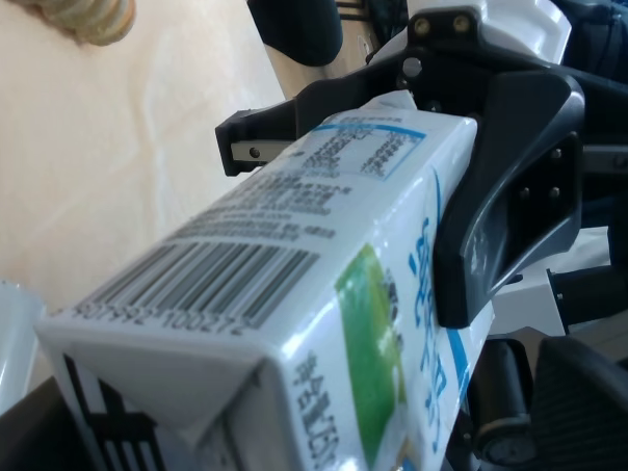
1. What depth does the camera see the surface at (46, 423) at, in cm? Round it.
The camera is 8 centimeters from the surface at (46, 423).
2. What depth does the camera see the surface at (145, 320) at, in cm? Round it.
The camera is 7 centimeters from the surface at (145, 320).
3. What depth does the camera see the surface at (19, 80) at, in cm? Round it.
The camera is 35 centimeters from the surface at (19, 80).
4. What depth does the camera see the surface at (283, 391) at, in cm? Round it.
The camera is 6 centimeters from the surface at (283, 391).
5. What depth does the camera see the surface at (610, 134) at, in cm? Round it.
The camera is 18 centimeters from the surface at (610, 134).
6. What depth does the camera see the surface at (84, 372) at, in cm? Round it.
The camera is 7 centimeters from the surface at (84, 372).
